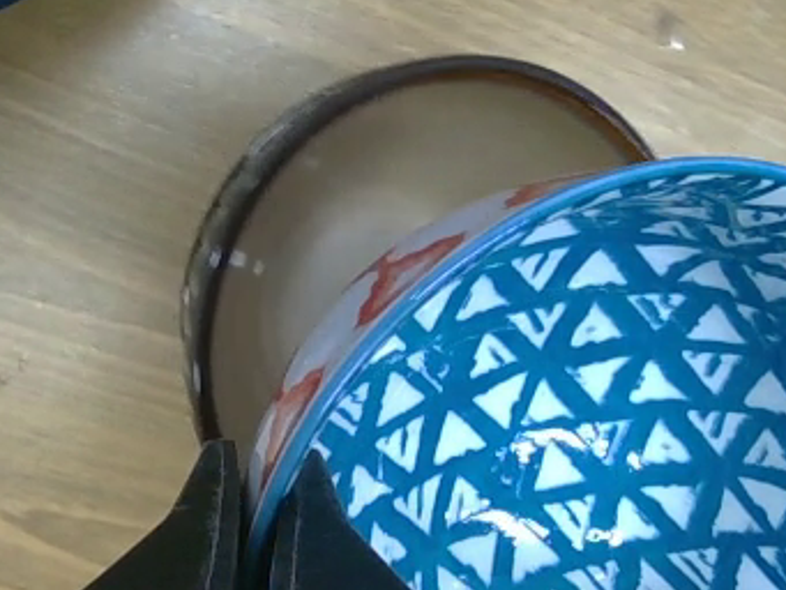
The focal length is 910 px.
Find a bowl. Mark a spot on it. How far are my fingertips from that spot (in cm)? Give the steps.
Where the fingertips would meet: at (271, 471), depth: about 14.9 cm
Bowl: at (358, 167), depth: about 16.3 cm
Ahead = object depth - fingertip depth = 16.3 - 14.9 = 1.4 cm
Right of the fingertips: about 1.5 cm
Down from the fingertips: about -5.3 cm
Total distance = sqrt(ahead^2 + right^2 + down^2) = sqrt(1.4^2 + 1.5^2 + (-5.3)^2) = 5.7 cm
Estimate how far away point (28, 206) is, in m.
0.24
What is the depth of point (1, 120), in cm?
23.6
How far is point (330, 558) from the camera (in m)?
0.10
